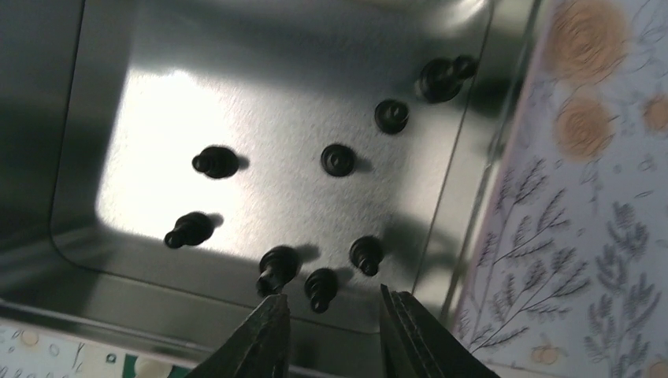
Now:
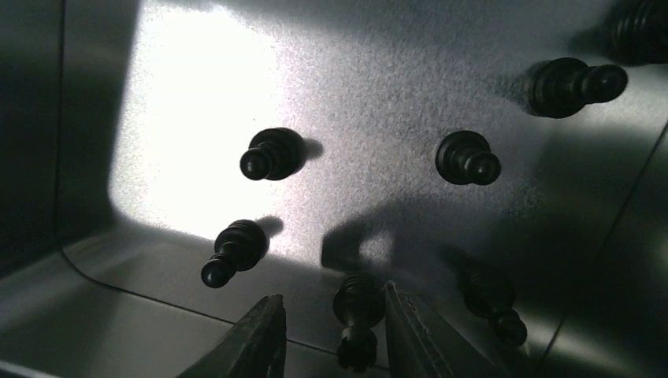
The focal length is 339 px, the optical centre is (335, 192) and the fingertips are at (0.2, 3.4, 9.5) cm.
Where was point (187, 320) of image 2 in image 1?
[151, 291]
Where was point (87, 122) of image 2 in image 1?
[81, 158]
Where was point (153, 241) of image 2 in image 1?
[126, 242]
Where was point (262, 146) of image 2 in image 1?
[207, 153]
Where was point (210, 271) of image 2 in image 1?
[171, 237]
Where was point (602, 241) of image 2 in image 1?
[429, 225]
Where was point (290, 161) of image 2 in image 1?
[225, 165]
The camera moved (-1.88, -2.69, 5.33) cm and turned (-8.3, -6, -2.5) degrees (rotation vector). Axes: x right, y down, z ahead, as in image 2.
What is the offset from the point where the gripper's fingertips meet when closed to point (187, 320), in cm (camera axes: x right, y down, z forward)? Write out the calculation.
Same point in image 1: (151, 291)
Lens distortion: small
Without the rotation = (151, 291) rotated by (8.3, 6, 2.5) degrees = (196, 229)
Disparity in y = 229 − 320 = -91 px
Pixels from centre = 229 − 192 = 37 px
Depth = (focal length × move down − pixels from centre × move ahead) ÷ disparity = (339 × (-2.69) − 37 × 5.33) ÷ (-91) = (-911.91 − 197.21) ÷ (-91) = -1109.12 ÷ (-91) = 12.2 cm
Right of the camera = (x − centre x) × depth ÷ focal length = (187 − 335) × 12.2 ÷ 339 = -5.3 cm
Down from the camera = (y − centre y) × depth ÷ focal length = (320 − 192) × 12.2 ÷ 339 = 4.6 cm
Offset = (right, down, depth) − fingertips = (-5.3, 4.6, 12.2) − (0.2, 3.4, 9.5) = (-5.5, 1.2, 2.7) cm
If I closed now, would that point be between the fingertips? no
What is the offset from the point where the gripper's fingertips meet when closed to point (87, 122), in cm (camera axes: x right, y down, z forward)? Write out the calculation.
Same point in image 1: (81, 158)
Lens distortion: small
Without the rotation = (81, 158) rotated by (8.3, 6, 2.5) degrees = (129, 101)
Disparity in x = 129 − 87 = 42 px
Pixels from centre = 129 − 335 = -206 px
Depth = (focal length × move right − pixels from centre × move ahead) ÷ disparity = (339 × (-1.88) − (-206) × 5.33) ÷ 42 = (-637.32 − (-1097.98)) ÷ 42 = 460.66 ÷ 42 = 11.0 cm
Right of the camera ≈ -8.2 cm
Down from the camera ≈ -2.3 cm
Offset = (right, down, depth) − fingertips = (-8.2, -2.3, 11.0) − (0.2, 3.4, 9.5) = (-8.4, -5.7, 1.5) cm
If I closed now, would that point be between the fingertips? no
